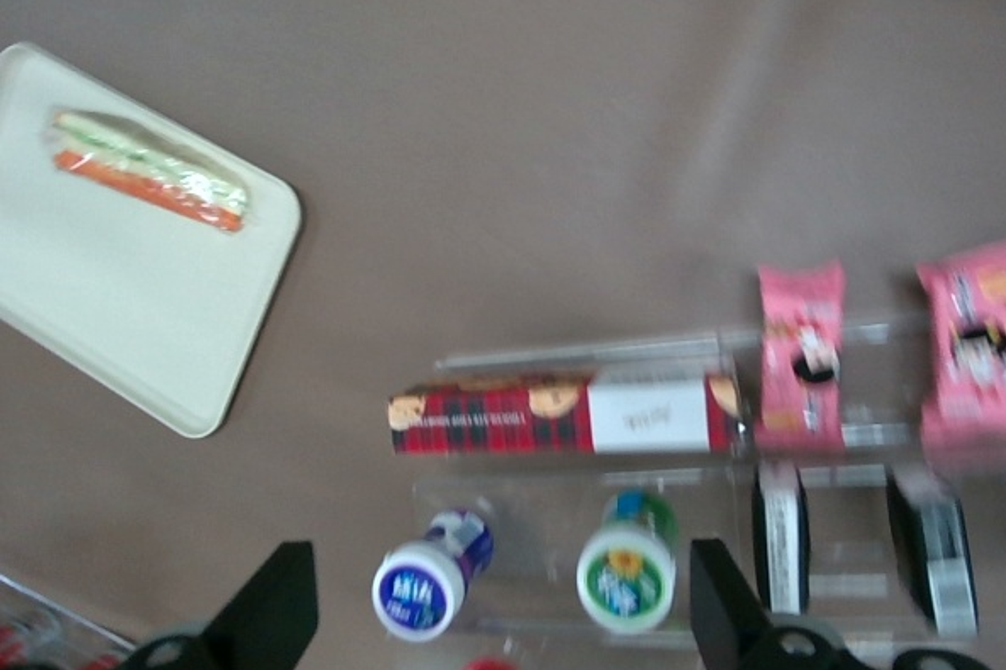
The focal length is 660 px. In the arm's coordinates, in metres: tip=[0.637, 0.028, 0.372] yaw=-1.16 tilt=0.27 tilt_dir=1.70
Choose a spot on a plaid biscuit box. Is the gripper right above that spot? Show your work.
Plaid biscuit box: at (638, 406)
Going straight down, the gripper lands at: (646, 383)
Error right in the image: about -0.005 m
Error up in the image: about -0.013 m
Image right, in the arm's axes = (cos(yaw), sin(yaw)) = (cos(-1.16), sin(-1.16)) = (0.399, -0.917)
Image up, in the arm's axes = (-sin(yaw), cos(yaw)) = (0.917, 0.399)
Move = error right * image right + error up * image up = -0.005 * (0.399, -0.917) + (-0.013) * (0.917, 0.399) = (-0.014, -0.001) m
Target = tip + move = (0.637, 0.028) + (-0.014, -0.001) = (0.623, 0.027) m
Distance to move = sqrt((-0.014)^2 + (-0.001)^2) = 0.014 m
Lined up (within 0.02 m)? 0.014 < 0.02, so yes
